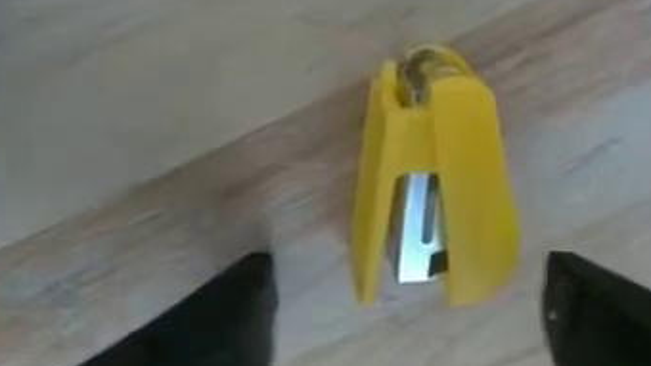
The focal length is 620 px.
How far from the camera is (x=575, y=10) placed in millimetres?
94

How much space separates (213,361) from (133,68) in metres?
0.042

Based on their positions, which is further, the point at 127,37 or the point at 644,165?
the point at 644,165

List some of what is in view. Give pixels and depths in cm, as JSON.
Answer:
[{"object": "yellow staple remover", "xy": [429, 175], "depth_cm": 8.7}]

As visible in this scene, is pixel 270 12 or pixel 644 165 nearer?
pixel 270 12

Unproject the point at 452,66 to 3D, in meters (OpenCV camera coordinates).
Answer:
(0.018, -0.017, 0.088)

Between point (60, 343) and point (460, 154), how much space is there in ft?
0.241

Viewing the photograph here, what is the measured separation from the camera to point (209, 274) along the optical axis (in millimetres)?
105

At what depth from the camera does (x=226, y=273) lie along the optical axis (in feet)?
0.317

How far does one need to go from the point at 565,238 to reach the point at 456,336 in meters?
0.028

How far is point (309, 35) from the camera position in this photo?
0.089 meters

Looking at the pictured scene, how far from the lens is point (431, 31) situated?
0.092 meters

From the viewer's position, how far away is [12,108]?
8.7cm

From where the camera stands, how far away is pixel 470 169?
84mm

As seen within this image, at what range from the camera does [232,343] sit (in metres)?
0.081

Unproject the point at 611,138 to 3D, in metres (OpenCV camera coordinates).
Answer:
(0.050, -0.008, 0.106)

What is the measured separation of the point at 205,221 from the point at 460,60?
4.7 centimetres

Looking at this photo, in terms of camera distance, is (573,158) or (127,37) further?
(573,158)
